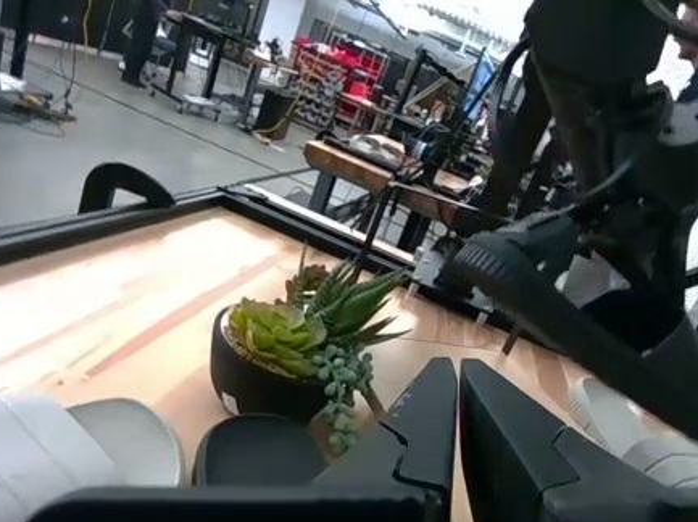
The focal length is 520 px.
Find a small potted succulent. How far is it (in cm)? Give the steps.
Pixel: (290, 360)
Edge pixels: (216, 318), (371, 362)
Apparent size = √((371 − 216)² + (362 − 318)²) = 161 px
Real size ≈ 11.3 cm
Depth = focal length × real size / apparent size = 520 × 11.3 / 161 = 36.5 cm
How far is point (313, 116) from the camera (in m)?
4.844
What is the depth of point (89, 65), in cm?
490.1
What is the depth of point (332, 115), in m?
4.777
